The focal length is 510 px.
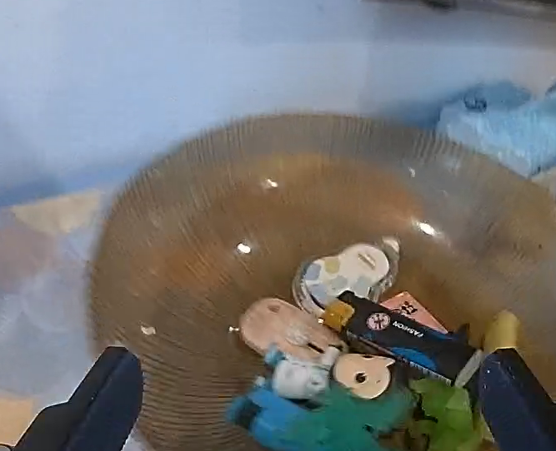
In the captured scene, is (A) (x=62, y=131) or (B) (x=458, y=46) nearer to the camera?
(A) (x=62, y=131)

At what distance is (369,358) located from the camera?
8.89 inches

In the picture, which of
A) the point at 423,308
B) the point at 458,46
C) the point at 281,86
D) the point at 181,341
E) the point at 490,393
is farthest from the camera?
the point at 458,46

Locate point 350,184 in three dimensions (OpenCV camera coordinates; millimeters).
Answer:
(47, -27, 327)

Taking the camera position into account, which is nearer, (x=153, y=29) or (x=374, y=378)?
(x=374, y=378)

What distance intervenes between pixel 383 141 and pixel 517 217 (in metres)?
0.102

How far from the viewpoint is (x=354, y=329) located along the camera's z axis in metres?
0.244

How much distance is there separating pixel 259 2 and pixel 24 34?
163 millimetres

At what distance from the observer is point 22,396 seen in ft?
0.720

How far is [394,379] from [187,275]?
115 mm

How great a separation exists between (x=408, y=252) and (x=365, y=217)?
36 millimetres

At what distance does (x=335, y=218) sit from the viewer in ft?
1.052

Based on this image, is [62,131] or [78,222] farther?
[62,131]

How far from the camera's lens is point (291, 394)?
223 millimetres

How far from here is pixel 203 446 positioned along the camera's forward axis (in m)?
0.195

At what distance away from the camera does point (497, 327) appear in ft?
0.885

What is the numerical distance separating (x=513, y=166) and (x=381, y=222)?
14.6cm

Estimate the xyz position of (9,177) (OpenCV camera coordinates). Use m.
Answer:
(-0.191, -0.033, 0.329)

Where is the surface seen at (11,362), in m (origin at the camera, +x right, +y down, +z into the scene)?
(-0.137, 0.070, 0.231)

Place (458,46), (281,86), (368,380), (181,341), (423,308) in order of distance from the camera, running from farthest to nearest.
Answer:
1. (458,46)
2. (281,86)
3. (423,308)
4. (181,341)
5. (368,380)

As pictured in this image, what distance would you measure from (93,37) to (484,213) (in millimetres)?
281

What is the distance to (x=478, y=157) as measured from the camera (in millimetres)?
314

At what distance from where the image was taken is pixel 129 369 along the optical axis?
10.6 cm
